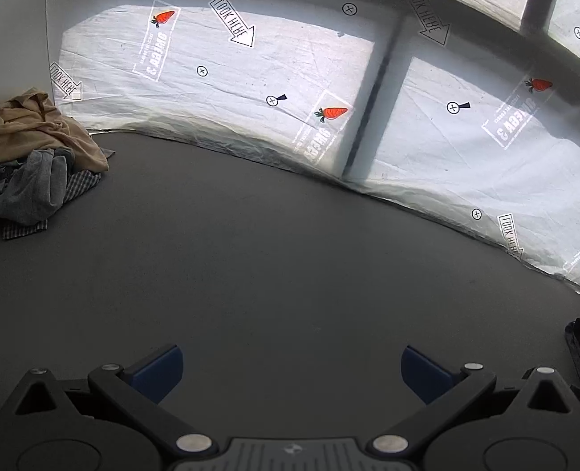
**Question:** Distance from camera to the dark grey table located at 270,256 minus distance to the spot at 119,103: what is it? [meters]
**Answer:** -0.231 meters

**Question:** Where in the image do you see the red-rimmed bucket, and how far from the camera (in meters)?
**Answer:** can't see any red-rimmed bucket

